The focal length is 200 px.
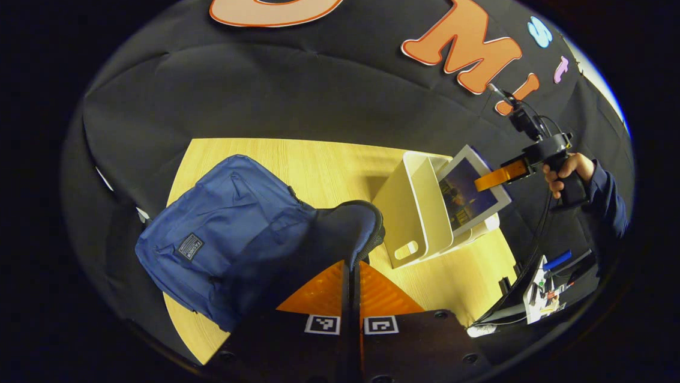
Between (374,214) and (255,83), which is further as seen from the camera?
(255,83)

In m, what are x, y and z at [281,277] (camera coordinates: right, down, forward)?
(-0.095, 0.156, 0.272)

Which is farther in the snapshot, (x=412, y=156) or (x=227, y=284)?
(x=412, y=156)

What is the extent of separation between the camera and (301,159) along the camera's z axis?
0.563 meters

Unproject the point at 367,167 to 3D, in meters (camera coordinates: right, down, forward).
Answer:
(0.089, -0.091, 0.622)

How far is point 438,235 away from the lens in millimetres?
367

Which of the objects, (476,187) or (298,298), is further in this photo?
(476,187)

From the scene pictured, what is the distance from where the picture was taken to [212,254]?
0.255 m

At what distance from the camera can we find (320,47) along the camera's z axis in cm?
29.0

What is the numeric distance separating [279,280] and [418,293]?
35.8 centimetres

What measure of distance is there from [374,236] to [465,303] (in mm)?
562

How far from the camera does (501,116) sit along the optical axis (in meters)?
0.564

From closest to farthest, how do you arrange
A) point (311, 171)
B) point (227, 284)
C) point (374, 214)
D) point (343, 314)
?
point (343, 314), point (374, 214), point (227, 284), point (311, 171)

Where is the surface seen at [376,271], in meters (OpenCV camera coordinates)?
(0.025, 0.063, 0.121)

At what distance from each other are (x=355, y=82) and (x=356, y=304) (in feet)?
1.593

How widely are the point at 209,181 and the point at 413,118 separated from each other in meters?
0.604

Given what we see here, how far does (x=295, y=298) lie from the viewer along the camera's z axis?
0.283ft

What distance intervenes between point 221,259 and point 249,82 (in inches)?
16.63

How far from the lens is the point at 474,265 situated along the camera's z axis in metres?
0.498

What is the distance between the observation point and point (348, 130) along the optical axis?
57.8 cm

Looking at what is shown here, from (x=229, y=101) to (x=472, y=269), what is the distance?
0.920 m

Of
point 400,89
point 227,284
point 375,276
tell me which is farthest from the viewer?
point 400,89

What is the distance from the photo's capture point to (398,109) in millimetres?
511
